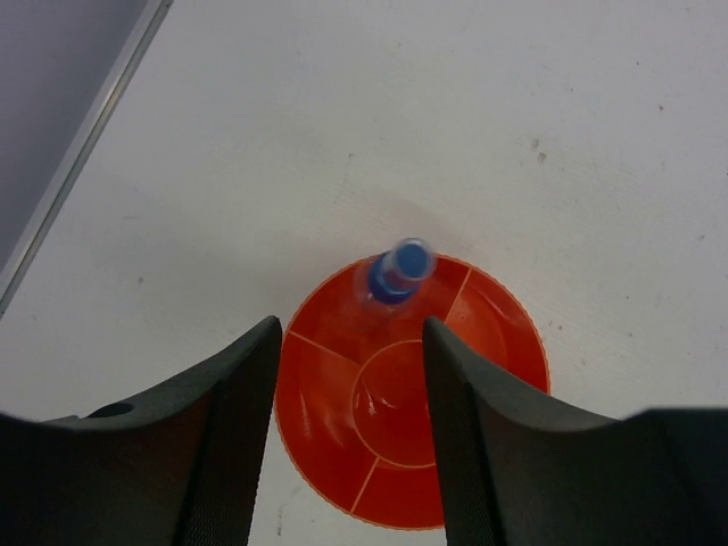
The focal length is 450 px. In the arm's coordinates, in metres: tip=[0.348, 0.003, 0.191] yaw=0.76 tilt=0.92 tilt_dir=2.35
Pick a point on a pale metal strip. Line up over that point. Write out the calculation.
Pale metal strip: at (83, 141)
Where the gripper would land: (358, 335)
Gap right in the picture: about -0.221 m
Gap up in the picture: about 0.146 m
Picture right, in the arm's axes = (cos(yaw), sin(yaw)) = (cos(0.76), sin(0.76)) = (0.725, 0.689)
Picture up, in the arm's axes = (-sin(yaw), cos(yaw)) = (-0.689, 0.725)
Move = gap right * picture right + gap up * picture up = -0.221 * (0.725, 0.689) + 0.146 * (-0.689, 0.725) = (-0.261, -0.046) m
New position = tip + move = (0.348, 0.003) + (-0.261, -0.046) = (0.087, -0.043) m
Distance to move = sqrt((-0.261)^2 + (-0.046)^2) = 0.265 m
Already lined up (within 0.02 m)? 0.265 >= 0.02, so no
